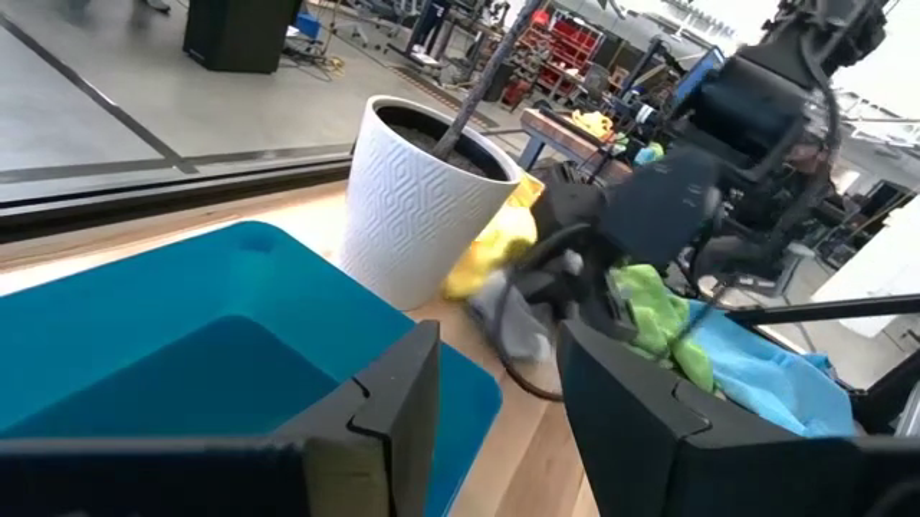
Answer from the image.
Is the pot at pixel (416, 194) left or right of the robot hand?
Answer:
left
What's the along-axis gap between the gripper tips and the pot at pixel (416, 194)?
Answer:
roughly 22.1 cm
